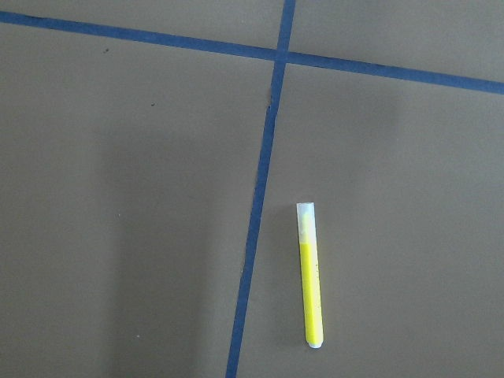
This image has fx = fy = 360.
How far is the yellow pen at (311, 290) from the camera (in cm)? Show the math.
Real size ≈ 13.2 cm
Opposite edges: (305, 203), (315, 347)
Apparent size = sqrt((315 - 305)^2 + (347 - 203)^2) = 144 px
Distance from the camera = focal length * real size / apparent size = 360 * 13.2 / 144 = 33.0 cm
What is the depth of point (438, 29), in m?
0.32
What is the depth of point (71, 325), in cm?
34.8
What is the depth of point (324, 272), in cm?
33.8
